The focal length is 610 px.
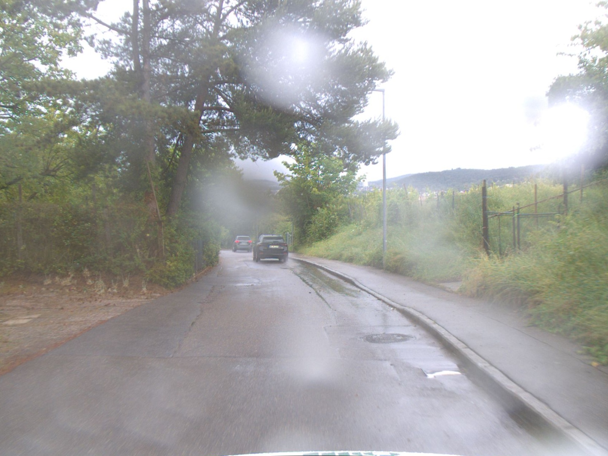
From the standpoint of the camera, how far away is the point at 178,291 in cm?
1548

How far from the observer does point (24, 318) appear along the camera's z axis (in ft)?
35.0

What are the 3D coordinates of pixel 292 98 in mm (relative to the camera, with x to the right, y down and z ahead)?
(-278, -3131, 15527)

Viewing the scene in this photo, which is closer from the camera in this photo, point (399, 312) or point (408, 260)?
point (399, 312)

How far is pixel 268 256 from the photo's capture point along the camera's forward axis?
3256cm

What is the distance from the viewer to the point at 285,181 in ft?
142

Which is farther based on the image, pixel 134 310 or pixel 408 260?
pixel 408 260

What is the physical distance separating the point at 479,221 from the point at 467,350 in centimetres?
1210

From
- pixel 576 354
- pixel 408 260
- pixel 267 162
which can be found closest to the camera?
pixel 576 354

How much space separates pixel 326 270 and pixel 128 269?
1157cm

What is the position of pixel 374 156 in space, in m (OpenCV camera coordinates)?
(2.06, -1.98, 17.78)

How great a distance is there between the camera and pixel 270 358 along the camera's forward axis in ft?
23.6

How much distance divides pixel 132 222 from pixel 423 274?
26.3ft

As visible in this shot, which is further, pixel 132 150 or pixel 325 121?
pixel 325 121

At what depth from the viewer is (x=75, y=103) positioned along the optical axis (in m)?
14.3

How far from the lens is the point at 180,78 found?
59.3 feet

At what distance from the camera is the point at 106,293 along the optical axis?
14235mm

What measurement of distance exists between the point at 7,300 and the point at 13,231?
2.26m

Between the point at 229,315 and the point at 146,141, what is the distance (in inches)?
276

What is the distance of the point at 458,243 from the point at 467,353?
37.5ft

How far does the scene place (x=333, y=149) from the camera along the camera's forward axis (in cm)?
1718

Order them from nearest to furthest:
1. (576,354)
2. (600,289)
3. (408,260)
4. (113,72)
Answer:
1. (576,354)
2. (600,289)
3. (113,72)
4. (408,260)

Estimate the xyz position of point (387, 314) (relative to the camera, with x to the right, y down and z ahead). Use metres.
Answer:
(1.51, 1.49, 11.02)
